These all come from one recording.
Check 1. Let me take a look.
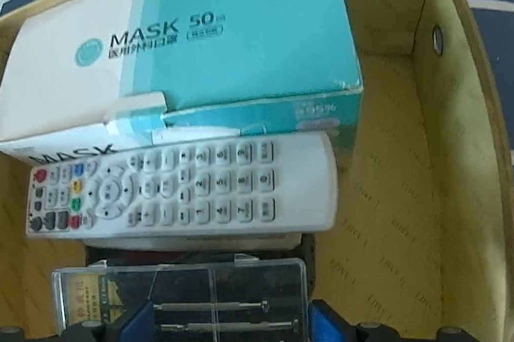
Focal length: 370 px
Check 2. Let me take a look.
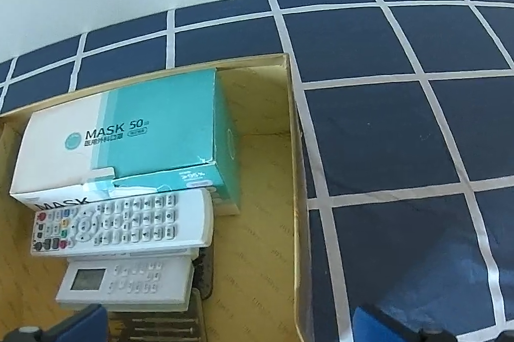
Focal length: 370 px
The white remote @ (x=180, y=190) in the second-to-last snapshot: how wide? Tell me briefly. Around 47 mm across.
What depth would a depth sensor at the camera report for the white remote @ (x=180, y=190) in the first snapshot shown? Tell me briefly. Approximately 178 mm.
